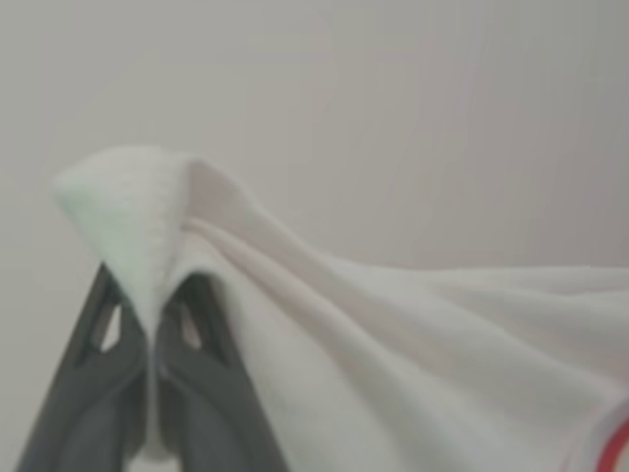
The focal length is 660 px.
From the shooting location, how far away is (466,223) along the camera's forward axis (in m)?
0.294

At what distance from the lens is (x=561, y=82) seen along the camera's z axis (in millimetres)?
281

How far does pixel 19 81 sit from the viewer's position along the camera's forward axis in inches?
9.67

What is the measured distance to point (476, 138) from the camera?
29.6cm

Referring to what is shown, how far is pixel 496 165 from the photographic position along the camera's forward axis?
0.297m

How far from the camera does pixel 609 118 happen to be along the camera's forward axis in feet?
0.938
